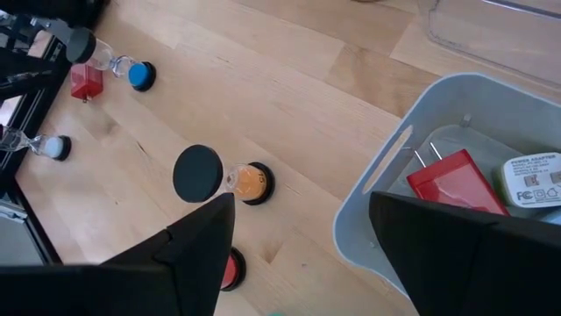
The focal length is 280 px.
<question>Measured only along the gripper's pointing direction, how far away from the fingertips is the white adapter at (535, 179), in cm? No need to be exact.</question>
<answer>6 centimetres.</answer>
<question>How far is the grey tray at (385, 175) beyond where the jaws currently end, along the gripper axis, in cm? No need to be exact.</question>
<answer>10 centimetres.</answer>
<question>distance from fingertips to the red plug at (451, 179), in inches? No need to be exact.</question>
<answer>6 inches.</answer>
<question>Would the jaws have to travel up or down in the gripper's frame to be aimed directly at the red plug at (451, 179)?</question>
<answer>Down.</answer>
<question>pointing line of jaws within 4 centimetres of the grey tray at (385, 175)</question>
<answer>No.</answer>
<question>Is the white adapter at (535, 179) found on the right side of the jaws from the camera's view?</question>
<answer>Yes.</answer>
